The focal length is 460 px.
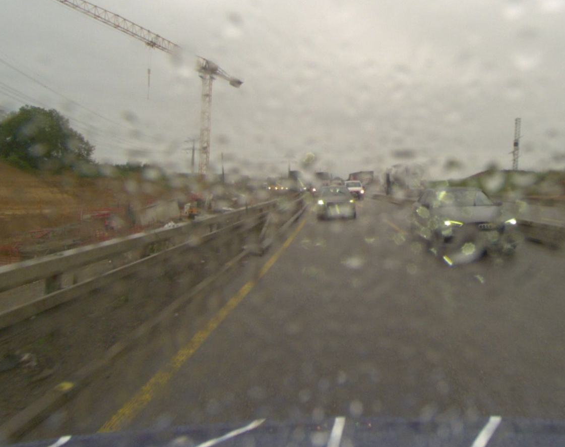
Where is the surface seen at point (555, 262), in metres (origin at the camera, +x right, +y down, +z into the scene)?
(5.50, 0.79, 8.55)

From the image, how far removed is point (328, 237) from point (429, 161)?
35492mm

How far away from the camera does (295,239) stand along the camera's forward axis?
556 inches

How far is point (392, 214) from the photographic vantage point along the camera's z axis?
2278 cm

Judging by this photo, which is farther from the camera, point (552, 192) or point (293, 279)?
point (552, 192)

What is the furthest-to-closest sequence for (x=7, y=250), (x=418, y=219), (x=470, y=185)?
(x=7, y=250)
(x=470, y=185)
(x=418, y=219)

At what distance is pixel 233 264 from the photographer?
379 inches

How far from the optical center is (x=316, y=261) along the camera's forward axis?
1003cm

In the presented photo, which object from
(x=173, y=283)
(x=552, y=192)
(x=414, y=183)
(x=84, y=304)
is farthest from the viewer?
(x=414, y=183)

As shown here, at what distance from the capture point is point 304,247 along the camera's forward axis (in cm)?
1214

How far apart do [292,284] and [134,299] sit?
3.11 meters

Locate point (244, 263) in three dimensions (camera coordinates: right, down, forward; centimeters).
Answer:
(-68, 80, 994)

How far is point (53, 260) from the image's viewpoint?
2482 inches

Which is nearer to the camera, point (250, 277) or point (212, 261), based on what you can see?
point (250, 277)

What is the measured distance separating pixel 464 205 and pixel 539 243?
78.4 inches

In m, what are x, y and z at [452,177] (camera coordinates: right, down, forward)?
(29.06, -7.63, 73.17)

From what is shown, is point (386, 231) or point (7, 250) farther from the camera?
point (7, 250)

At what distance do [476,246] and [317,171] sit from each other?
1956 inches

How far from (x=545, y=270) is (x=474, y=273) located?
1.34 meters

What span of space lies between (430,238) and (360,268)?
93.8 inches

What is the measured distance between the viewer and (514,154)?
70.8 meters

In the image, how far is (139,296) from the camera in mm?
5560

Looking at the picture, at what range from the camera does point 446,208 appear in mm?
12033
